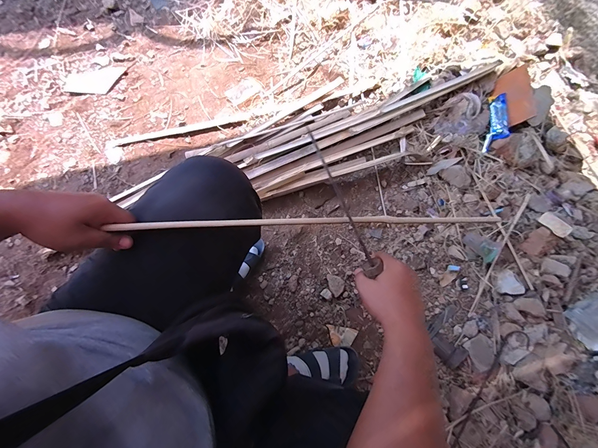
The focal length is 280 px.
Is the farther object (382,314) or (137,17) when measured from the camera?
(137,17)

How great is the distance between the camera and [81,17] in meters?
1.042

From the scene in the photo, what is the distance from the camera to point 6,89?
93.2cm

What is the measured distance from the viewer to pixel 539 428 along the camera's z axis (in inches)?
26.96

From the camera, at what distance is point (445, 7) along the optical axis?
3.203 ft

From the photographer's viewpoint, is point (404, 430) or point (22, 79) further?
point (22, 79)

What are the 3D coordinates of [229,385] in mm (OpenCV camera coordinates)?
(-90, 211, 363)

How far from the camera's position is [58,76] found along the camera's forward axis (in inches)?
37.04

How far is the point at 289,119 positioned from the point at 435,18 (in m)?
0.640

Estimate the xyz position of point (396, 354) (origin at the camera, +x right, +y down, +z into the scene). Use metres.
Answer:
(0.115, 0.154, 0.328)

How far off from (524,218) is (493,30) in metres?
0.744

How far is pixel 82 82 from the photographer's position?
0.945 m

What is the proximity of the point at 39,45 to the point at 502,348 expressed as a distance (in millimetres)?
1798

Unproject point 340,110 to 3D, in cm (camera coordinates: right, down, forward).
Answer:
(13.7, -37.4, 91.4)

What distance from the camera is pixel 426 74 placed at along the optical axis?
0.934m

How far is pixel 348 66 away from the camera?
0.998 m

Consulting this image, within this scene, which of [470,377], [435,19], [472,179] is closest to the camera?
[470,377]

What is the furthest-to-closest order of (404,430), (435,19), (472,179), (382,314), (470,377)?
(435,19)
(472,179)
(470,377)
(382,314)
(404,430)

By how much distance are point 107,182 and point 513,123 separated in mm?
1251

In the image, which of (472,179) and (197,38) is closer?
(472,179)

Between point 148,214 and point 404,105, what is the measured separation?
0.831 meters

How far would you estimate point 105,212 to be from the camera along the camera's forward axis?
35.3 centimetres

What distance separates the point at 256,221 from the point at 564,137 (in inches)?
42.21
